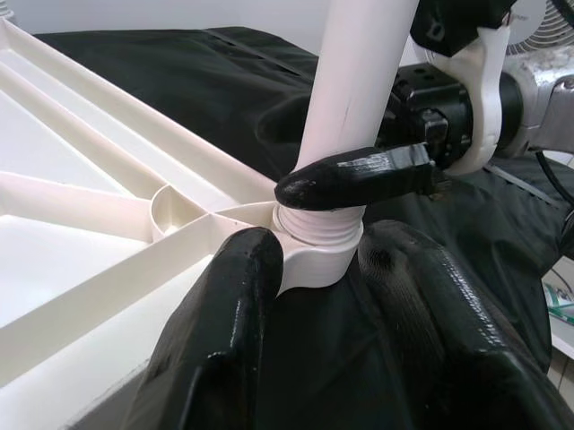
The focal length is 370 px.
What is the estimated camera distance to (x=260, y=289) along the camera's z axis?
0.074 m

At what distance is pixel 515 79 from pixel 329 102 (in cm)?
10.9

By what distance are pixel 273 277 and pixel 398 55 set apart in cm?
11.0

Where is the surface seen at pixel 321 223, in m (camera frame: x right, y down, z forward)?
(0.015, 0.004, 0.182)

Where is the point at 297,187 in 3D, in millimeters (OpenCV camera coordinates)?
(3, -12, 159)

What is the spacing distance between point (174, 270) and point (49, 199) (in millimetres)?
85

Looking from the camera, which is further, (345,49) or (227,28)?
(227,28)

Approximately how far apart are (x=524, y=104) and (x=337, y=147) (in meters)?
0.107

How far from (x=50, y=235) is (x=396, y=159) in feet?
0.596

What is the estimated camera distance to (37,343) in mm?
128

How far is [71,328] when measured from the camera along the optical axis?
0.445 feet

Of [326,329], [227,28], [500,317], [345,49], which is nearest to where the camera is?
[500,317]

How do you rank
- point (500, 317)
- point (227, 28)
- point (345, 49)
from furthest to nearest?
point (227, 28) > point (345, 49) > point (500, 317)

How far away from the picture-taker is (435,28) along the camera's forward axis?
0.165 metres

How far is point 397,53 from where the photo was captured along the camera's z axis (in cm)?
14.6

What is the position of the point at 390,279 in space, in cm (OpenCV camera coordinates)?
(2.1, 1.4, 7.9)

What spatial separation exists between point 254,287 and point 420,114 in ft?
0.444

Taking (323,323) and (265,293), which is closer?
(265,293)

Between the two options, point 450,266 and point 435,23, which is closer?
point 450,266

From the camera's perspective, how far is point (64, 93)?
29.3 centimetres

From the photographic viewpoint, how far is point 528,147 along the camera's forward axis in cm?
20.4

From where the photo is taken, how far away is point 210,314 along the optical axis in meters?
0.061

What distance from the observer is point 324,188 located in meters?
0.155
